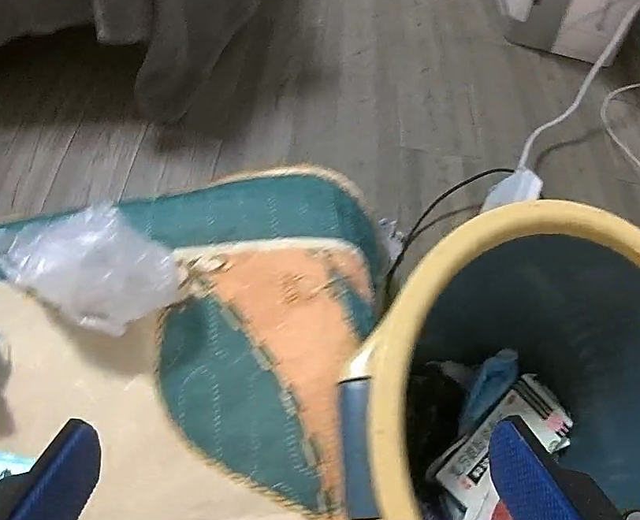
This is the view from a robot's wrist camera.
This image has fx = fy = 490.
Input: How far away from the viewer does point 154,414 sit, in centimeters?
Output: It's roughly 23.9 cm from the lens.
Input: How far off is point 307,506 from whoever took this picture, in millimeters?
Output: Around 213 mm.
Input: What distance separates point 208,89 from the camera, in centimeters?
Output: Around 69.2 cm.
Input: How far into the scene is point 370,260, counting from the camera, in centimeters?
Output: It's 31.8 cm away.
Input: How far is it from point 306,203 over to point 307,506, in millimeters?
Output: Looks like 177 mm.
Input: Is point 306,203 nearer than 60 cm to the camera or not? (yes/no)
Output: Yes
